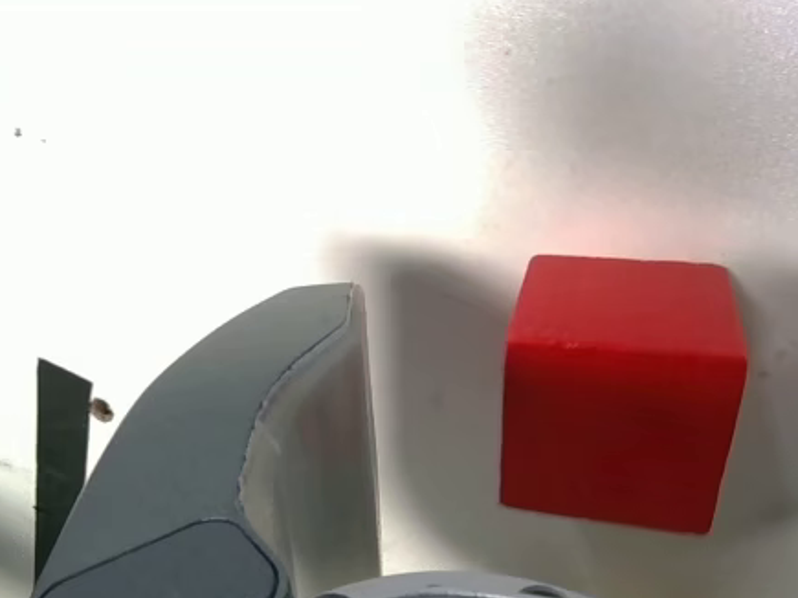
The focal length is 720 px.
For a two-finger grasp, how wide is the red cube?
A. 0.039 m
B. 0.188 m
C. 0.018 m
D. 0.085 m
A
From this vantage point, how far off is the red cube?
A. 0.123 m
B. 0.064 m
A
